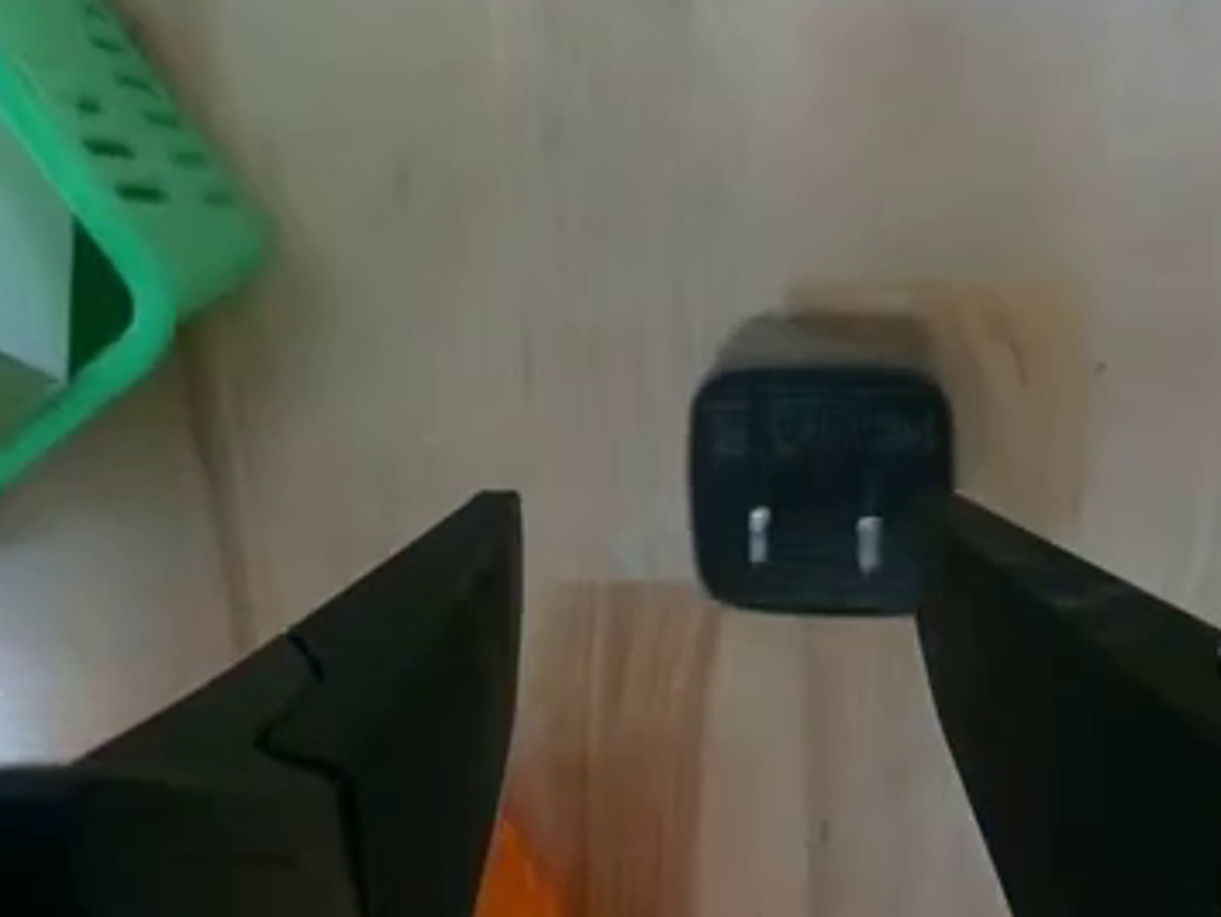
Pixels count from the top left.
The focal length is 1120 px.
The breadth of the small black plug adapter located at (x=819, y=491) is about 42 mm.
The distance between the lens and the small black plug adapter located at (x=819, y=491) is 176 mm.
